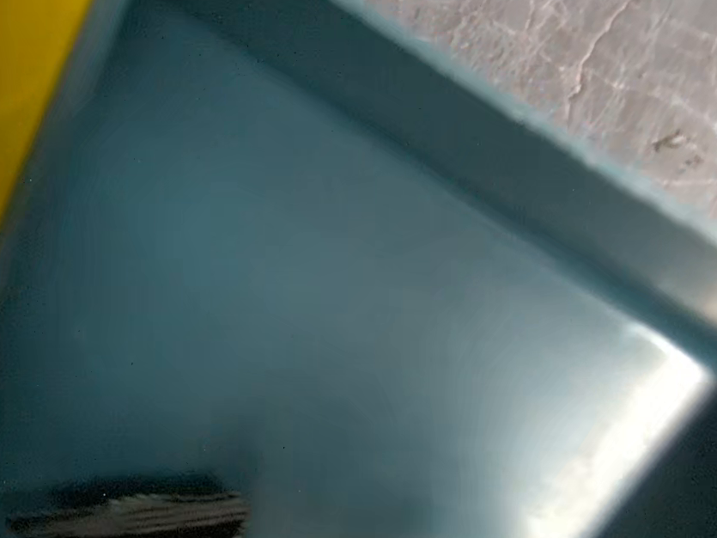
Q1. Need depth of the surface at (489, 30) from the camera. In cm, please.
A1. The depth is 20.1 cm.

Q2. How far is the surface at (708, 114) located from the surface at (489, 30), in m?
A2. I'd say 0.071 m.

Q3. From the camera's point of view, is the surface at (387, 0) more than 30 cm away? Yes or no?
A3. no

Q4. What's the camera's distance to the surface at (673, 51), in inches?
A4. 7.8 in.

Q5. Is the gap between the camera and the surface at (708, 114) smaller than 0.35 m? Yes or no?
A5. yes

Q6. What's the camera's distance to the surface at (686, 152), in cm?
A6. Around 19.7 cm.

